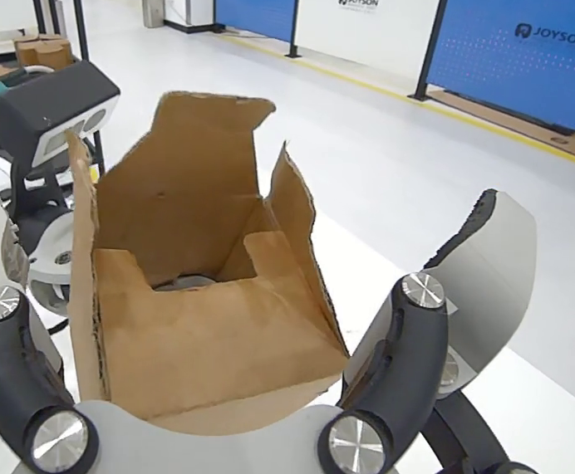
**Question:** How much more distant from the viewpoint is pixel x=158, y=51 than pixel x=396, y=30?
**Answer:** 0.59 metres

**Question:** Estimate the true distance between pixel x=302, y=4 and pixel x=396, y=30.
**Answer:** 0.94 metres

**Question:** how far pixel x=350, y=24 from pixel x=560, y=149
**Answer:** 1.75 metres

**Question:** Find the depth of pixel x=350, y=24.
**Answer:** 3.16 metres

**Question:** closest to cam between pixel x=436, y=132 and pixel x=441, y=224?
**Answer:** Pixel x=441, y=224

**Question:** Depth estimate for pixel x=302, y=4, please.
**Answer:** 3.34 metres

